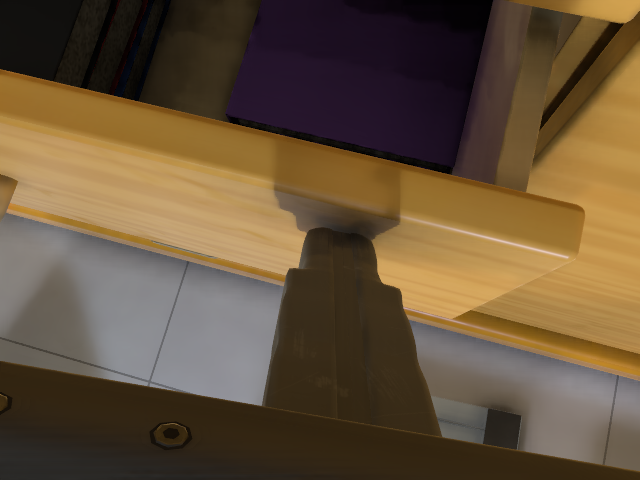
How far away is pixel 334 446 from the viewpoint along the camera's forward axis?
70 millimetres

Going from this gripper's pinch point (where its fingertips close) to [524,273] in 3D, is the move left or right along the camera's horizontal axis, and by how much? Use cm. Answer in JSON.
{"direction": "right", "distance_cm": 5.7}

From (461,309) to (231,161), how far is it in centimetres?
16.4

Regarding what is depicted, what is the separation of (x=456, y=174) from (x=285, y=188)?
0.166 meters

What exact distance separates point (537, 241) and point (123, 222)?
0.225 metres

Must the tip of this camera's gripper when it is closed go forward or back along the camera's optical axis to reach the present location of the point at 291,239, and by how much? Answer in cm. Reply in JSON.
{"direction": "forward", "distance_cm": 3.5}

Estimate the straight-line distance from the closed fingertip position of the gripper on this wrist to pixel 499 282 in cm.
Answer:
5.8

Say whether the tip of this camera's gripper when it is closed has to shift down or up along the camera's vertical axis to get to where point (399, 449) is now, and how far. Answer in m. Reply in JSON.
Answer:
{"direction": "down", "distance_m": 0.018}

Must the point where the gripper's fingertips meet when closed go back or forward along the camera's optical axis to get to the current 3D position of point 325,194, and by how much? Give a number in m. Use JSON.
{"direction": "back", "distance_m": 0.032}

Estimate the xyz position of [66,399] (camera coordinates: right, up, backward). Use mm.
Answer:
(-30, -19, -68)

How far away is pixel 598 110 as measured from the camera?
0.192 metres

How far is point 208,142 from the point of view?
0.518ft

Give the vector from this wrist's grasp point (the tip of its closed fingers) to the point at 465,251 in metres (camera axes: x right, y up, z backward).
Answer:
(0.038, 0.005, 0.020)

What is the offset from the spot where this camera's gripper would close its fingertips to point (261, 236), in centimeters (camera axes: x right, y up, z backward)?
(-2.8, 1.0, -4.6)

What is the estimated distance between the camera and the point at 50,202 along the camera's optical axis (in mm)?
305

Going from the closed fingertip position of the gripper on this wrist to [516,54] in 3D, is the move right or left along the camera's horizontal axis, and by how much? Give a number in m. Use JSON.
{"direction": "right", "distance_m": 0.062}

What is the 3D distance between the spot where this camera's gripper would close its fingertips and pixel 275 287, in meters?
0.633

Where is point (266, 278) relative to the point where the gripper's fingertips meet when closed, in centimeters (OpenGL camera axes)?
(-7.6, -4.3, -57.4)

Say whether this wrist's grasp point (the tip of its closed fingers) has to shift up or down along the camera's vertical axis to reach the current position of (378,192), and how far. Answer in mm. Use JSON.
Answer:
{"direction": "up", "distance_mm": 21}

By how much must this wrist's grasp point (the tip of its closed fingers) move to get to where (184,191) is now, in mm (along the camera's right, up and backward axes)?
(-49, 24, -3)
